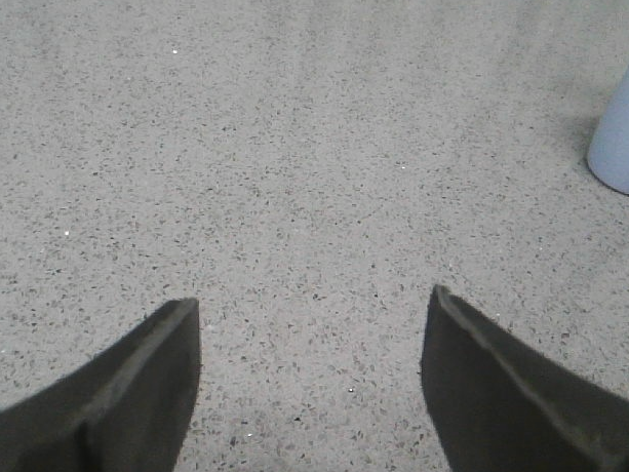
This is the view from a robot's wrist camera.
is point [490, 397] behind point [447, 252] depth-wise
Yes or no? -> No
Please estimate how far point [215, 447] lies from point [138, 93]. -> Roughly 9.8 inches
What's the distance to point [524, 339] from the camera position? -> Roughly 10.8 inches
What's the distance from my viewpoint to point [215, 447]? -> Roughly 8.5 inches
